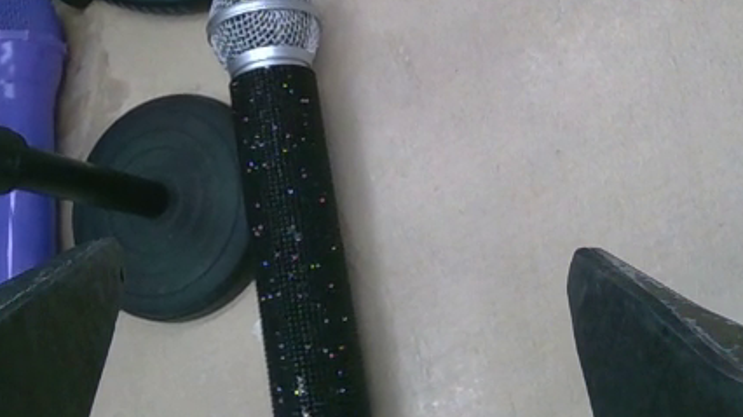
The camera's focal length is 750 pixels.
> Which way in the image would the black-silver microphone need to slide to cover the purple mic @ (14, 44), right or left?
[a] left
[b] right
[a] left
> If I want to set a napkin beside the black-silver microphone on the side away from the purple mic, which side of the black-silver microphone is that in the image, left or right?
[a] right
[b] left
[a] right
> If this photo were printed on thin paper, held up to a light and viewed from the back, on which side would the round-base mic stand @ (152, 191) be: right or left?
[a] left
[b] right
[b] right
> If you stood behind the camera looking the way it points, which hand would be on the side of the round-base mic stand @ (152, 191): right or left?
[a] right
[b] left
[b] left
